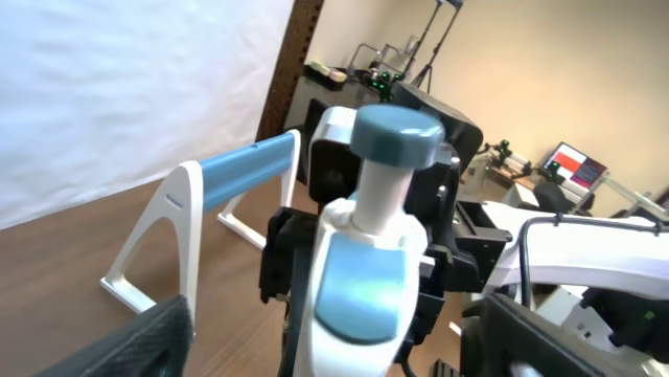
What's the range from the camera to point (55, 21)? 47.4 cm
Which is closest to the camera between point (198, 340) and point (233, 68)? point (198, 340)
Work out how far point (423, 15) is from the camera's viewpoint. 422.1 cm
